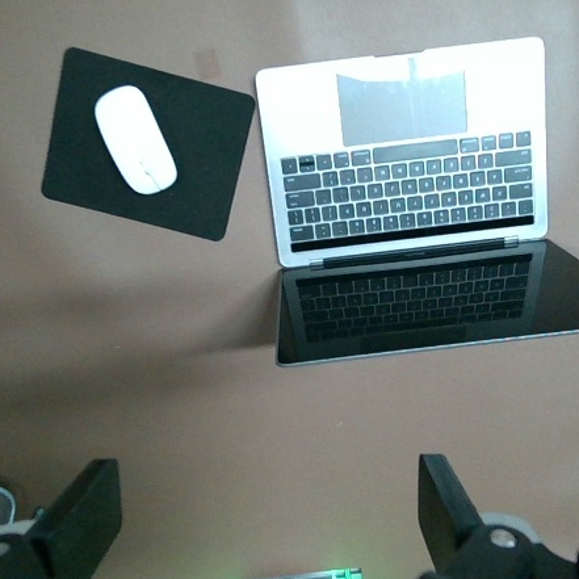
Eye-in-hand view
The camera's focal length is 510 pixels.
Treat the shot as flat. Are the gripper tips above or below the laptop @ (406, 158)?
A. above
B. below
B
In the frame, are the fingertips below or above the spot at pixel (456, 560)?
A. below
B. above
B
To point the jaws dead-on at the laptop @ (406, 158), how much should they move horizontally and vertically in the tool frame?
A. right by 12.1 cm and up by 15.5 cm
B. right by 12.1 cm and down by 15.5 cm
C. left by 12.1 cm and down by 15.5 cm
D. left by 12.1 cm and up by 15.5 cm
A
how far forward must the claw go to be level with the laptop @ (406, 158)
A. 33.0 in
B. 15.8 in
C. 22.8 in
B
